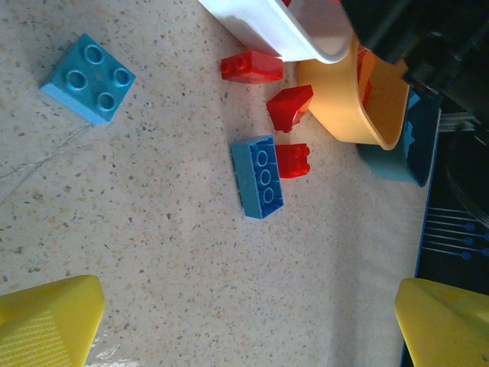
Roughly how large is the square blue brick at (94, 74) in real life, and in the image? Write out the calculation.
Physical span ≈ 3.5 cm
Opposite edges: (72, 109), (109, 53)
Span in pixels = √((109 - 72)² + (109 - 53)²) = 67 px
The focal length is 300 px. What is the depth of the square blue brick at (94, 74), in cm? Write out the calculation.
Distance = focal length × physical span / span in pixels = 300 × 3.5 / 67 = 15.7 cm
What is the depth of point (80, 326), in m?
0.083
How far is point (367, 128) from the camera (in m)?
0.288
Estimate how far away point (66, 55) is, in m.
0.150
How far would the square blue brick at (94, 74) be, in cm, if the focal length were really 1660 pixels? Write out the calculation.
Distance = focal length × physical span / span in pixels = 1660 × 3.5 / 67 = 86.7 cm
